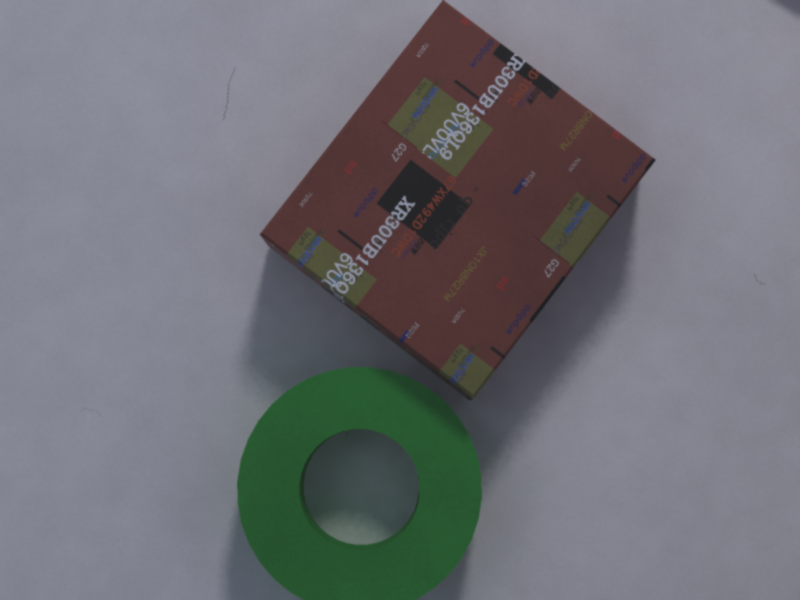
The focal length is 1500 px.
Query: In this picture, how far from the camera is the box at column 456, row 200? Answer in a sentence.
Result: The z-distance from the camera to the box at column 456, row 200 is 0.394 m.
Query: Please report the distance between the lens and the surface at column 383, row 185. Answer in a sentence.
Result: The estimated depth of the surface at column 383, row 185 from the camera is 0.394 m.
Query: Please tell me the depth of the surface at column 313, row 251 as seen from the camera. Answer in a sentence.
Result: As far as I can tell, the surface at column 313, row 251 is 0.393 m from the camera.
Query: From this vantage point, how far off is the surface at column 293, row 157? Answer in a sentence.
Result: In camera coordinates, the surface at column 293, row 157 has a depth of 0.423 m.
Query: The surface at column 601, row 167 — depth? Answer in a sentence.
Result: The image puts the surface at column 601, row 167 at a depth of 0.395 m.
